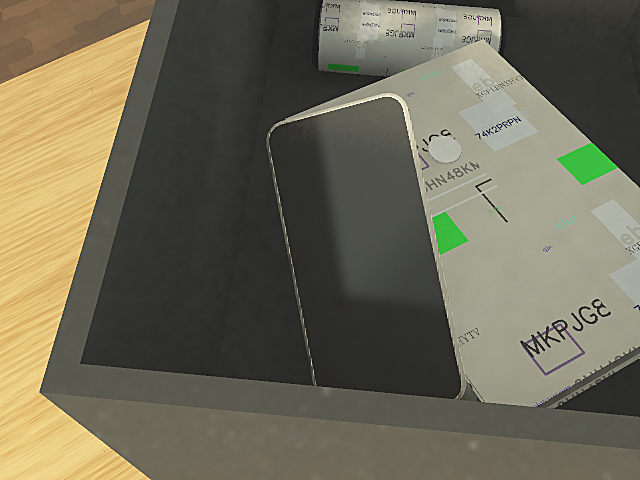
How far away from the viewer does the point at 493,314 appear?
31.8 centimetres

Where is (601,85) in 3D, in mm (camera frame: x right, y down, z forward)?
(216, -119, 506)

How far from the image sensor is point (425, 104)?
398 mm

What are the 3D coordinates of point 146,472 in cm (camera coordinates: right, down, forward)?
(-7.1, 9.5, 27.0)

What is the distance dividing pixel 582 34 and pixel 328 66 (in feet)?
0.713

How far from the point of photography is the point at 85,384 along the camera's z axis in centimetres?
16.6

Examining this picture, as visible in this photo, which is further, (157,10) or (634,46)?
(634,46)

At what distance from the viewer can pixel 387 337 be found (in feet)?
0.997

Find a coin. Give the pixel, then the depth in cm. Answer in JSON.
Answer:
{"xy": [444, 150], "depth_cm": 37.4}

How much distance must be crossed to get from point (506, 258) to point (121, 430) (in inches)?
8.36

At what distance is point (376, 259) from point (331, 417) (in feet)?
0.486

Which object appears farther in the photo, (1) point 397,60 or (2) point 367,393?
(1) point 397,60

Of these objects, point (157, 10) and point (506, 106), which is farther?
point (506, 106)

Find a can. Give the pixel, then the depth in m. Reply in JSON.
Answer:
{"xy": [397, 34], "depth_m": 0.455}

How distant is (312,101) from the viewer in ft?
1.612

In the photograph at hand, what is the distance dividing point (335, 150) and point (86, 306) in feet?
0.538

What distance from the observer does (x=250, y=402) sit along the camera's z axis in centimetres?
16.5

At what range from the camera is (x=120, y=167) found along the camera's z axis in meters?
0.198

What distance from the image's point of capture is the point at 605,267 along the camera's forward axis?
331 mm
